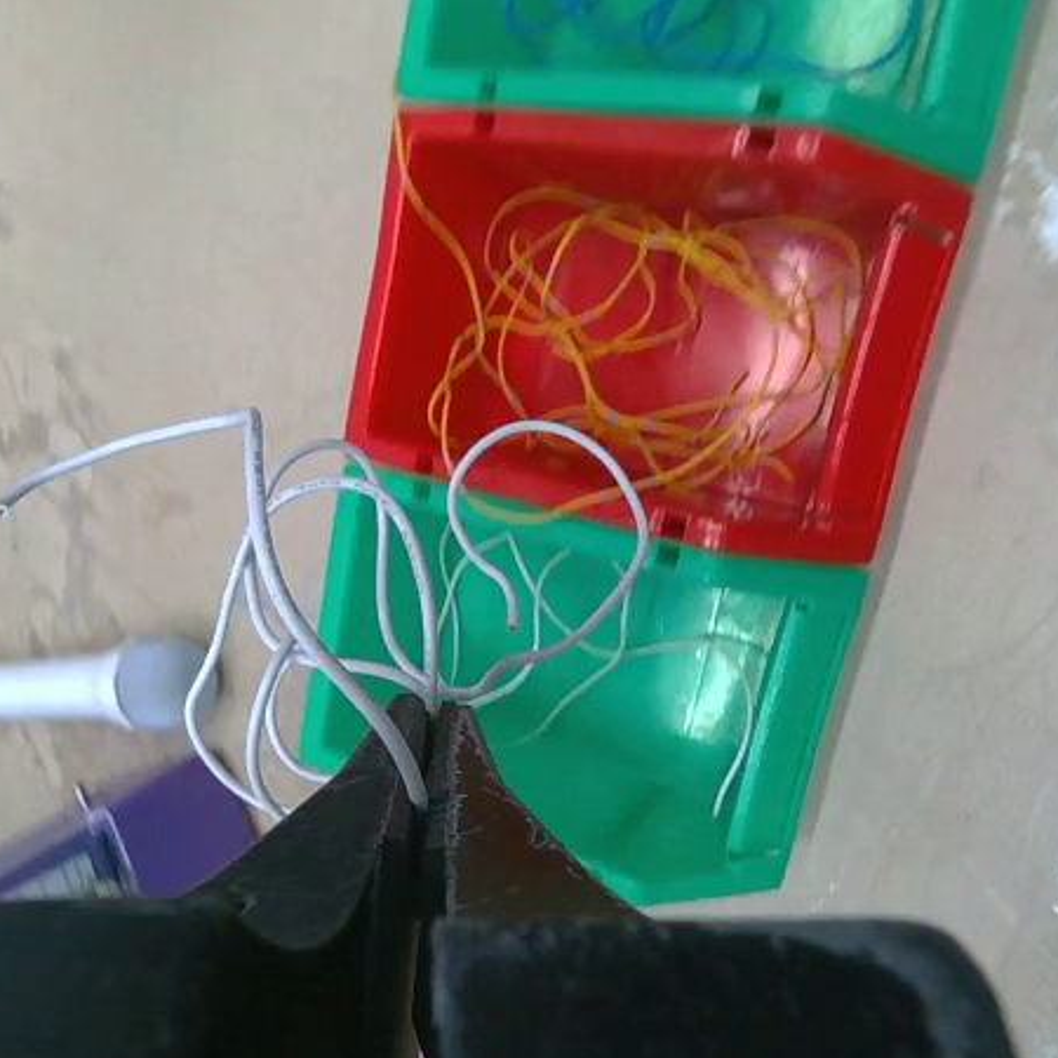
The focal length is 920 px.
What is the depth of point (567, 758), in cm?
37.7
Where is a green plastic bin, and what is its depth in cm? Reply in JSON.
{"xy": [925, 106], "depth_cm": 26.3}
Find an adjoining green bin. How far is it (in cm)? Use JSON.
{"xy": [626, 769], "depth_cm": 37.4}
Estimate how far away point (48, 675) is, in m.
0.485
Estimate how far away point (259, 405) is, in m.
0.442
